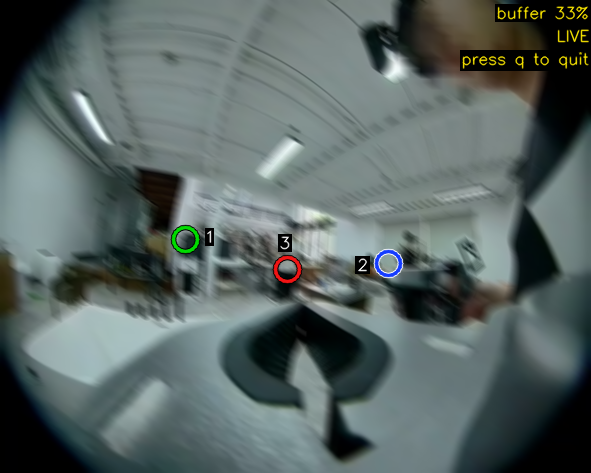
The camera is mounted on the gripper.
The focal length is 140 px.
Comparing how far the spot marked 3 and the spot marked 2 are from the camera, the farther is the spot marked 2.
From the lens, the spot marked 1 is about 2.8 m away.
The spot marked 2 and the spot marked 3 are 4.7 m apart.
